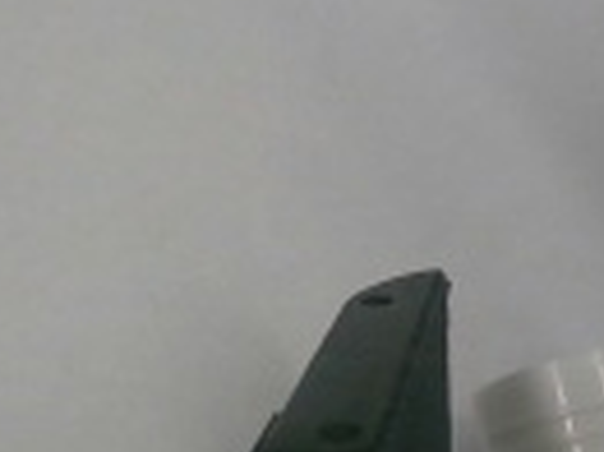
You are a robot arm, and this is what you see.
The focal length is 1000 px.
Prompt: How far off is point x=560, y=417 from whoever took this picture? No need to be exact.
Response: Around 0.11 m.

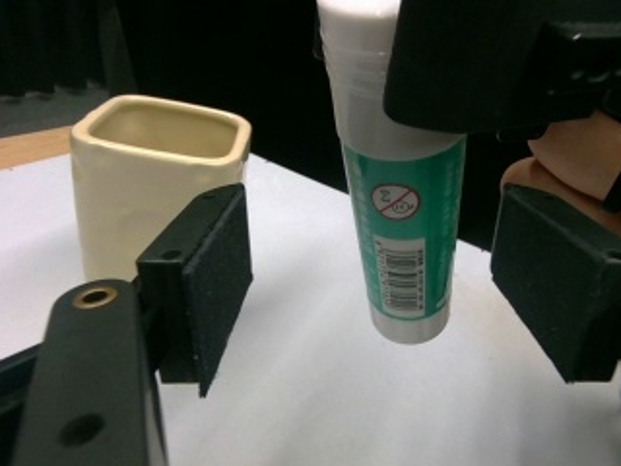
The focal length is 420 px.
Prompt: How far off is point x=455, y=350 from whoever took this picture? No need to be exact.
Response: Around 0.27 m.

